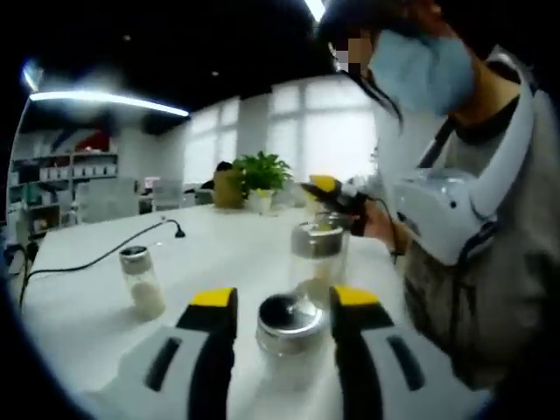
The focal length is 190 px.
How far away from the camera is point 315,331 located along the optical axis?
88 mm

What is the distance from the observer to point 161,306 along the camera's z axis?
0.178 meters

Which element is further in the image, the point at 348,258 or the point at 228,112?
the point at 228,112

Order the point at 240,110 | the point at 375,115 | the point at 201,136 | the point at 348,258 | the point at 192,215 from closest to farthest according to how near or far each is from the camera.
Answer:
1. the point at 348,258
2. the point at 192,215
3. the point at 375,115
4. the point at 240,110
5. the point at 201,136

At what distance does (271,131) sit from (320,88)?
1.103 m

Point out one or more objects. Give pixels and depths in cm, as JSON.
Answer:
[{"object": "white table", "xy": [219, 255], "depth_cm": 40.5}, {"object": "seasoning bottle", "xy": [289, 328], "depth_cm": 8.8}]

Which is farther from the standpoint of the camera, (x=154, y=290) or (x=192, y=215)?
(x=192, y=215)

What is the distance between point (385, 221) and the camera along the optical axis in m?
0.362

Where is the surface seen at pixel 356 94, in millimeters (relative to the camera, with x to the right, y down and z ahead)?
(1092, -1694, 2200)

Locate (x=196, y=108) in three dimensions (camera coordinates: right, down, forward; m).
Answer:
(-2.120, -2.417, 3.575)

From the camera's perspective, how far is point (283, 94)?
2684mm

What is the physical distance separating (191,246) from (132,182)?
119.4 cm

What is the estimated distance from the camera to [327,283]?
6.85 inches

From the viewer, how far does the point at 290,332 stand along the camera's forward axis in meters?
0.085

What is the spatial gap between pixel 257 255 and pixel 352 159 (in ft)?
7.792

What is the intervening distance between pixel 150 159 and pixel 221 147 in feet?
8.566

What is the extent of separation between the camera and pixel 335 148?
2482mm

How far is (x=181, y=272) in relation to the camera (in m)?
0.298
